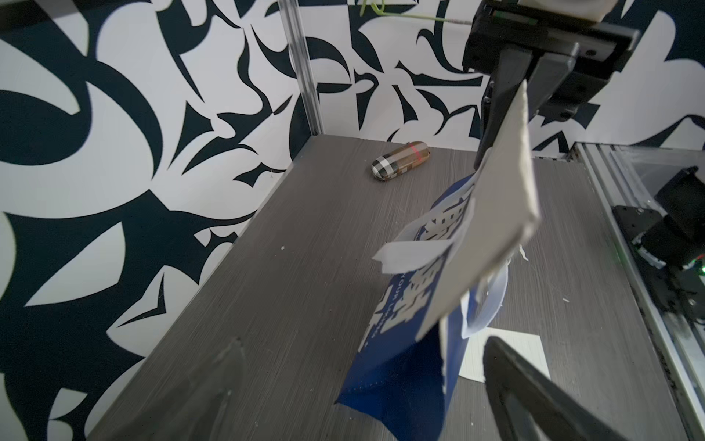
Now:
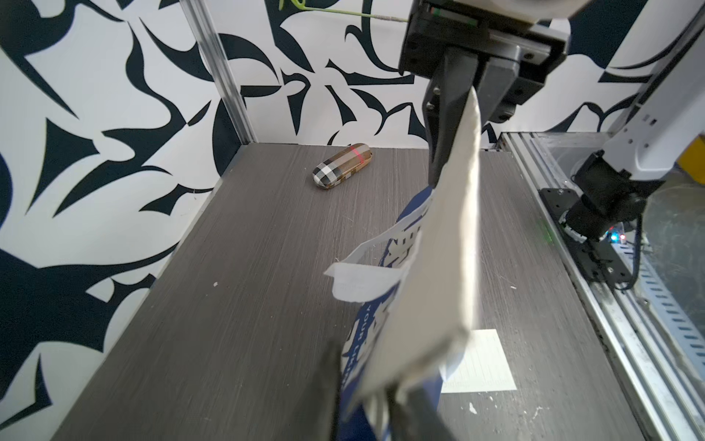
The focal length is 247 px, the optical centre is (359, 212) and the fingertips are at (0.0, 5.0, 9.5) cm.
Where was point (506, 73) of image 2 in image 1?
[560, 67]
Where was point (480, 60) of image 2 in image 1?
[534, 55]
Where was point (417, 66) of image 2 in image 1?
[478, 63]
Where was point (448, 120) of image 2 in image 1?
[498, 107]
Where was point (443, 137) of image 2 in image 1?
[492, 119]
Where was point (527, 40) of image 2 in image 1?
[590, 37]
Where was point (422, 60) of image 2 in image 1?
[483, 57]
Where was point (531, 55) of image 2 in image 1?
[593, 52]
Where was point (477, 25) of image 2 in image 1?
[536, 24]
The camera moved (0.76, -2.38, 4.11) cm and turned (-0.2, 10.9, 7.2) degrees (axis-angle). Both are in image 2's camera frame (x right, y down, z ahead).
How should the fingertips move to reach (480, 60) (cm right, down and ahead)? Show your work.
Same point in image 1: (534, 55)
Lens distortion: small, but non-square pixels can throw off triangulation
Depth ≈ 15.3 cm
Right of the camera ≈ 7.5 cm
Down from the camera ≈ -8.8 cm
From the fingertips = (right, down, depth) - fingertips = (7.5, -8.8, 15.3) - (0.0, 5.0, 9.5) = (7.5, -13.8, 5.8) cm
Between the fingers? no
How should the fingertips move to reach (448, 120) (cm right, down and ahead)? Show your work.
Same point in image 1: (498, 107)
Lens distortion: small, but non-square pixels can throw off triangulation
Depth ≈ 15.2 cm
Right of the camera ≈ 5.5 cm
Down from the camera ≈ -5.3 cm
From the fingertips = (right, down, depth) - fingertips = (5.5, -5.3, 15.2) - (0.0, 5.0, 9.5) = (5.5, -10.3, 5.7) cm
Between the fingers? no
